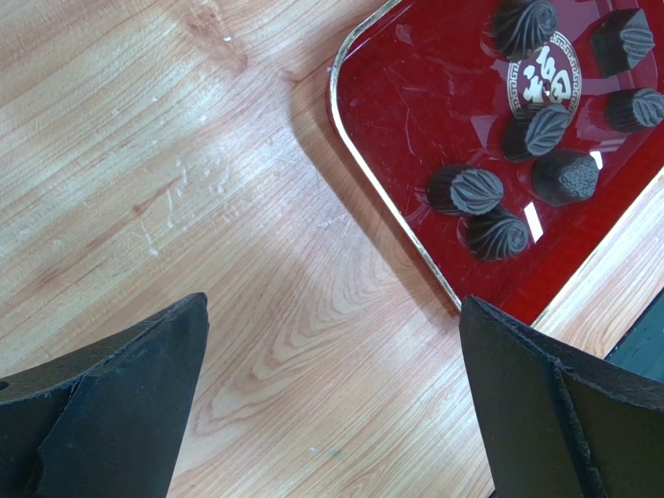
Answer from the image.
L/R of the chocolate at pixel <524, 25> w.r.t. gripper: Right.
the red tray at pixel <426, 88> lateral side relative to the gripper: Right.
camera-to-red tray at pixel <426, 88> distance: 20 centimeters.
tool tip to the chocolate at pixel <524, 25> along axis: 13 centimeters.
